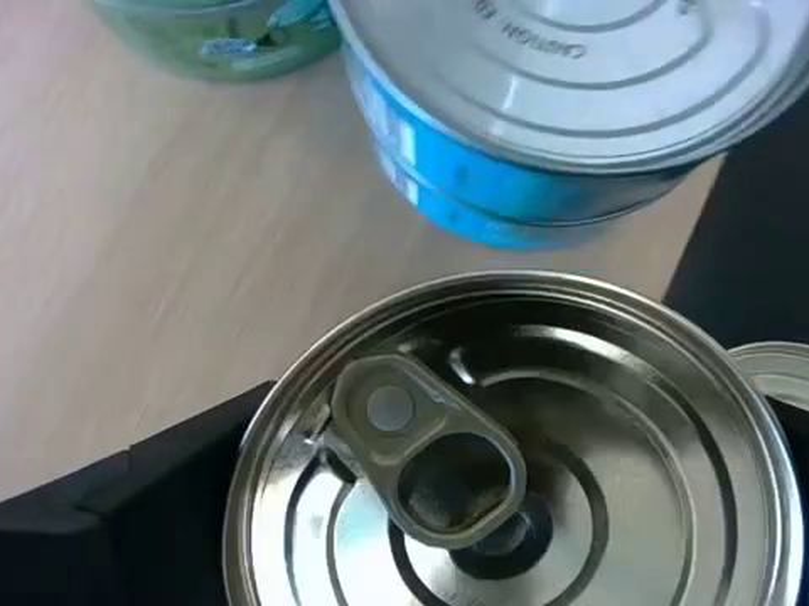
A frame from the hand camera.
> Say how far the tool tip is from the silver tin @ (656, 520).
My estimate: 3.8 cm.
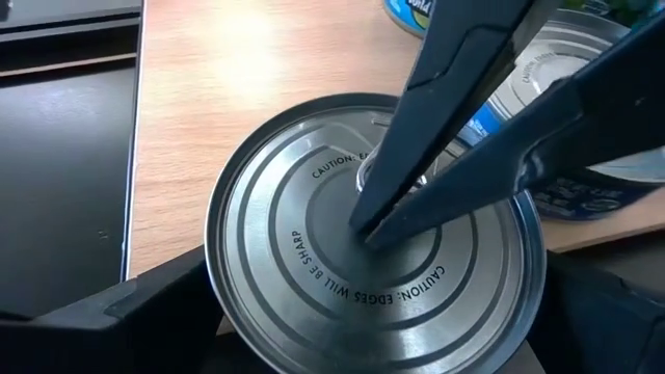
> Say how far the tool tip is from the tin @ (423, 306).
My estimate: 3.3 cm.
